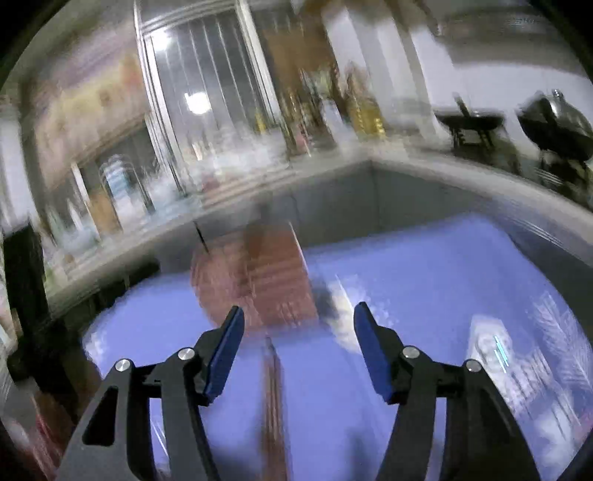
From the point at (177, 191) to the loose chopstick at pixel (272, 399) it is 117.7 cm.
From where the picture was taken, the loose chopstick at pixel (272, 399) is about 23.8 cm away.
Between the point at (456, 193) and the point at (246, 84), the one that lies farther from the camera is the point at (246, 84).
Between the point at (205, 211) and the point at (177, 191), the one that comes first in depth is the point at (205, 211).
The camera is separated from the point at (386, 167) by 79.5 cm.
In this photo, of the point at (247, 246) and the point at (434, 87), the one closer to the camera is the point at (247, 246).
In the real scene, the point at (246, 84) and the point at (434, 87) are separated by 114.8 cm, point to point.
